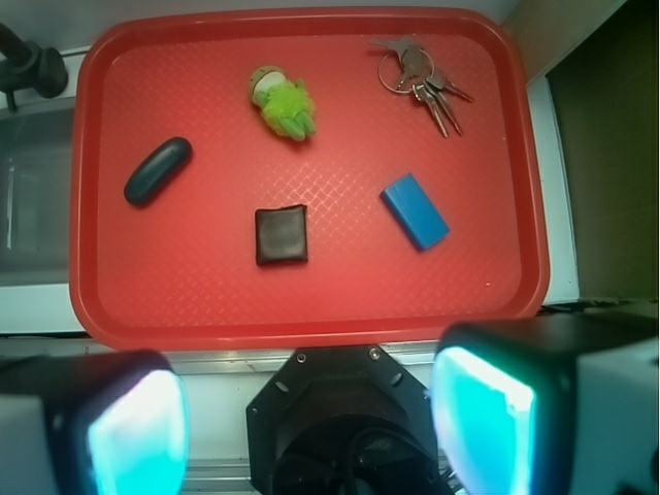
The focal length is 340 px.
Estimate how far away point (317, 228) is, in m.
0.29
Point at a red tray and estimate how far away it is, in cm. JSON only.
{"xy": [309, 320], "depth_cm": 28.5}
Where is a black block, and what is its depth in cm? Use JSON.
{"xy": [282, 235], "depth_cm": 27.7}
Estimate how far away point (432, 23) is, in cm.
30.2
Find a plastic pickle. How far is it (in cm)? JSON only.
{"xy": [157, 171], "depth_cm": 27.6}
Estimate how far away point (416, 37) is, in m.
0.31
